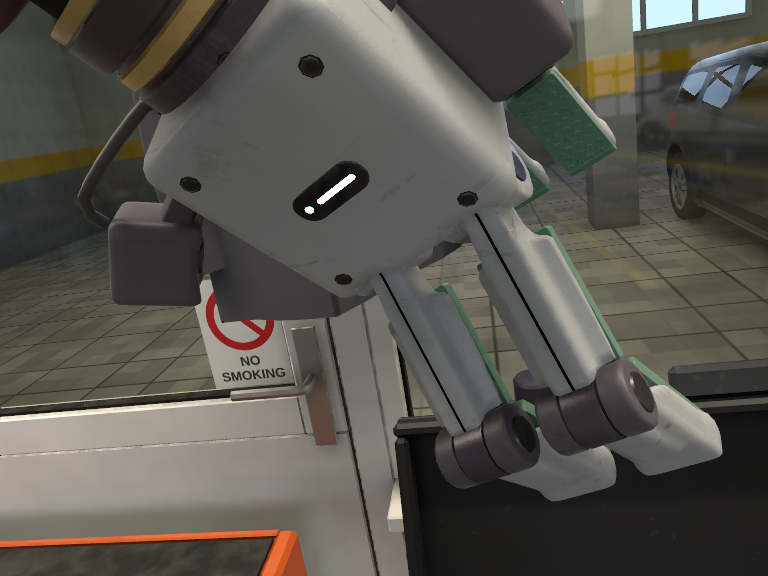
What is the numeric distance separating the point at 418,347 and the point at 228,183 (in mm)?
60

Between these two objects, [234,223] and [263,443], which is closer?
[234,223]

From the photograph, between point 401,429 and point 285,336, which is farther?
point 285,336

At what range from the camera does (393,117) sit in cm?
11.0

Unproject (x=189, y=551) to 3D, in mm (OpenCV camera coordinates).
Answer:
(-315, 426, 983)

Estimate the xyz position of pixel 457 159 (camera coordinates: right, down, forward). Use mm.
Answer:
(14, -25, 118)

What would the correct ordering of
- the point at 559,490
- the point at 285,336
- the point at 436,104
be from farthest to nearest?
the point at 285,336
the point at 559,490
the point at 436,104

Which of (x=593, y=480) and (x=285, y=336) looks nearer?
(x=593, y=480)

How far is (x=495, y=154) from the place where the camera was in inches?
4.83

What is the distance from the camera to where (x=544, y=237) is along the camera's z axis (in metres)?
0.134

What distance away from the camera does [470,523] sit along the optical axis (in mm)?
347

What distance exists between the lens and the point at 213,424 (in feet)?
3.525

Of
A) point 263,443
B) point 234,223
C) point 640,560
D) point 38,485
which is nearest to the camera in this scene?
point 234,223

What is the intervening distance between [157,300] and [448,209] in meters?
0.085

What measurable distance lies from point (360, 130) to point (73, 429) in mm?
1191

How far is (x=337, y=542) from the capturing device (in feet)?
3.667

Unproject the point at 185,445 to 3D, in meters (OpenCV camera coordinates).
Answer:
(-0.358, 0.284, 1.095)

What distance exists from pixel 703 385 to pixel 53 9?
12.65 inches

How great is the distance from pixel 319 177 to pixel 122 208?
0.074 metres

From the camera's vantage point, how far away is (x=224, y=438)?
1.080 meters

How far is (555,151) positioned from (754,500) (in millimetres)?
226

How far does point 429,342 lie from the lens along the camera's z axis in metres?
0.149

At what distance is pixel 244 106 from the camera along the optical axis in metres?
0.109
